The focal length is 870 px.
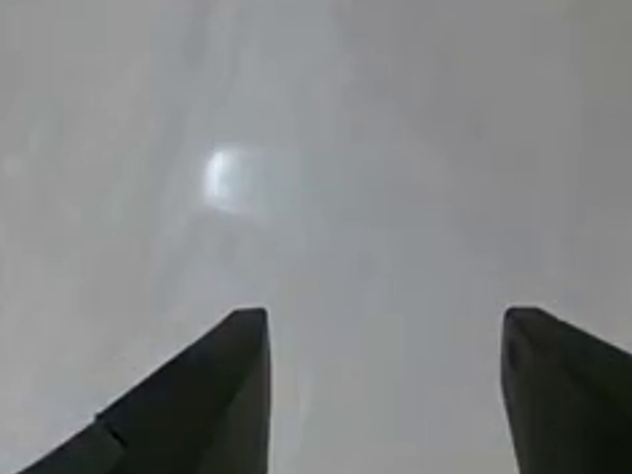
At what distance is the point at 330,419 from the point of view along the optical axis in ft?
0.823

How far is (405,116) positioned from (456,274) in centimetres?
6.3

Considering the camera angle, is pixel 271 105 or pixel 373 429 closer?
pixel 373 429

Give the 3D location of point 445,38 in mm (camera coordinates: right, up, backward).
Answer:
(49, 75, -326)

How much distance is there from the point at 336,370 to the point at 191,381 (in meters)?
0.177

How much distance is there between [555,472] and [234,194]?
20.4 centimetres

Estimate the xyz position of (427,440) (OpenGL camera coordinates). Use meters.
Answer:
(0.032, -0.058, -0.251)

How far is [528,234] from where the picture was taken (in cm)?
28.7

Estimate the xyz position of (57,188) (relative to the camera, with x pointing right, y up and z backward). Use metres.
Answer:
(-0.083, 0.016, -0.279)

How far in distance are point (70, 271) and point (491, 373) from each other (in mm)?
131

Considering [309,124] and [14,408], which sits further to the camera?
[309,124]

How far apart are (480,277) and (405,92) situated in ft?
0.248

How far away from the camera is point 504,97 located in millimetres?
314

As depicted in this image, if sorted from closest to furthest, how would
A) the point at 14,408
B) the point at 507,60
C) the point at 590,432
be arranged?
the point at 590,432 → the point at 14,408 → the point at 507,60

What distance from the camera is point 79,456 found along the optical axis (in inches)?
2.74

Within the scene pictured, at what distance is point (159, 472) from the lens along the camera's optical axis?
0.067m

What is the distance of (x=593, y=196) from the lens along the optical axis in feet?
0.974

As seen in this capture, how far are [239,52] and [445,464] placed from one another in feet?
0.526

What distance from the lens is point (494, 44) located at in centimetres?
32.6

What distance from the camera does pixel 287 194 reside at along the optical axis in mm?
286

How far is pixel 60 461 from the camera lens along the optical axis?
2.71 inches

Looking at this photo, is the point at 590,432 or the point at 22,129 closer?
the point at 590,432

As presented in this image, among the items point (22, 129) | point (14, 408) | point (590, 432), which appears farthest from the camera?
point (22, 129)
